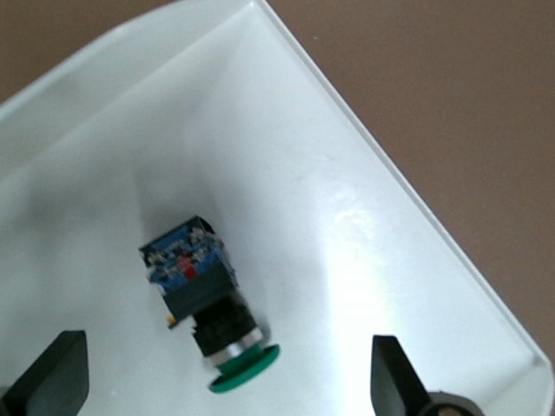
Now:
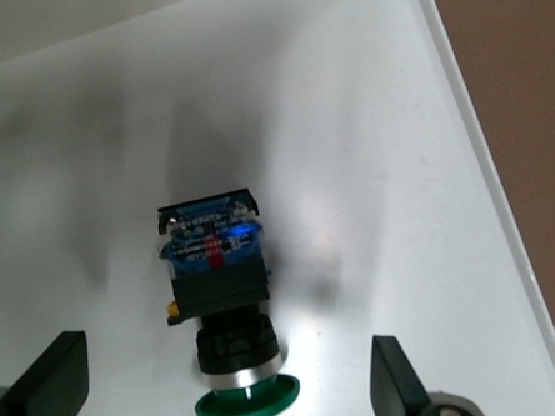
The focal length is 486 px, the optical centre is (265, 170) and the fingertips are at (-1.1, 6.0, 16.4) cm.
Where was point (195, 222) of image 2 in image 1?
[167, 251]
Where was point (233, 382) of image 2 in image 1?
[226, 356]
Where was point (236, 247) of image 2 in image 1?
[201, 260]
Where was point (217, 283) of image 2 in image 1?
[195, 289]
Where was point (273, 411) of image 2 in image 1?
[259, 368]
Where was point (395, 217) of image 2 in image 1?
[320, 205]
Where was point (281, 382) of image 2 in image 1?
[265, 349]
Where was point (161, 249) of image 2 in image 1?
[149, 276]
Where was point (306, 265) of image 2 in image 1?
[264, 259]
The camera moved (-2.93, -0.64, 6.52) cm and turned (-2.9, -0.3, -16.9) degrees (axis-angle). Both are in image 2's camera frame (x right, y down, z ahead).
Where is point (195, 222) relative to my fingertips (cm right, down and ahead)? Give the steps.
In image 1: (167, 251)
Lens distortion: small
Without the rotation = (167, 251) rotated by (2.9, 0.3, 16.9) degrees = (155, 195)
Disparity in x = 155 - 195 = -40 px
Pixels from centre = 155 - 265 = -110 px
Depth = (focal length * move right - pixels from centre * move ahead) / disparity = (486 * (-2.93) - (-110) * 6.52) / (-40) = (-1423.98 - (-717.2)) / (-40) = -706.78 / (-40) = 17.7 cm
Right of the camera = (x - centre x) * depth / focal length = (195 - 265) * 17.7 / 486 = -2.5 cm
Down from the camera = (y - centre y) * depth / focal length = (222 - 170) * 17.7 / 486 = 1.9 cm
Offset = (right, down, depth) - fingertips = (-2.5, 1.9, 17.7) - (-1.1, 6.0, 16.4) = (-1.4, -4.1, 1.3) cm
Would closing now pinch that exact spot? no
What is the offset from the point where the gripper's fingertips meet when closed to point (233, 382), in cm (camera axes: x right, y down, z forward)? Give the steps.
In image 1: (226, 356)
Lens distortion: small
Without the rotation = (226, 356) rotated by (2.9, 0.3, 16.9) degrees = (181, 310)
Disparity in y = 310 - 382 = -72 px
Pixels from centre = 310 - 170 = 140 px
Depth = (focal length * move down - pixels from centre * move ahead) / disparity = (486 * (-0.64) - 140 * 6.52) / (-72) = (-311.04 - 912.8) / (-72) = -1223.84 / (-72) = 17.0 cm
Right of the camera = (x - centre x) * depth / focal length = (233 - 265) * 17.0 / 486 = -1.1 cm
Down from the camera = (y - centre y) * depth / focal length = (382 - 170) * 17.0 / 486 = 7.4 cm
Offset = (right, down, depth) - fingertips = (-1.1, 7.4, 17.0) - (-1.1, 6.0, 16.4) = (0.0, 1.4, 0.6) cm
Would closing now pinch that exact spot? maybe
